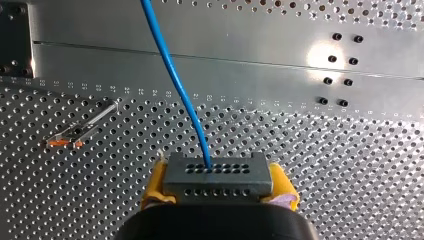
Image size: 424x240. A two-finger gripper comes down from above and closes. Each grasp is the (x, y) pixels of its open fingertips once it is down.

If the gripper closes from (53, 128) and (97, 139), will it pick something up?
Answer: Yes

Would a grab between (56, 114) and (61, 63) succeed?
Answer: No

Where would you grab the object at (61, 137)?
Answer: [[74, 112], [75, 152]]

